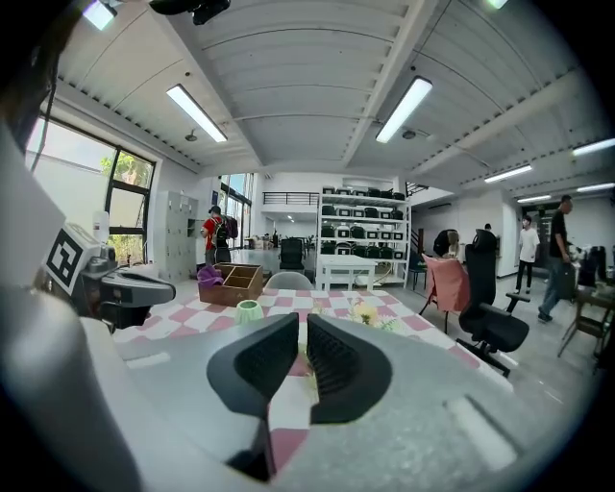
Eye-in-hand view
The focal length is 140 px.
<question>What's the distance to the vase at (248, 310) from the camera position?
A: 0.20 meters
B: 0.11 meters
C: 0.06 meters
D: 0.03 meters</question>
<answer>A</answer>
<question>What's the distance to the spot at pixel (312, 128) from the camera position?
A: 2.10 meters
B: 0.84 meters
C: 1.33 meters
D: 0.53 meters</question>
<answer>A</answer>
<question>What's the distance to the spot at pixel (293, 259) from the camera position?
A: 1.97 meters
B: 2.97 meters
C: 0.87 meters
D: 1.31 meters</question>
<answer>B</answer>
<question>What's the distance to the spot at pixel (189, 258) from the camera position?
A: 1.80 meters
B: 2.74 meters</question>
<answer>B</answer>
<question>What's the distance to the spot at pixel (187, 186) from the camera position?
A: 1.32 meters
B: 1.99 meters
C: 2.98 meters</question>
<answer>C</answer>
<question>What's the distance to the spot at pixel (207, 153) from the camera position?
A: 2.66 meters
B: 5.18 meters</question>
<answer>A</answer>
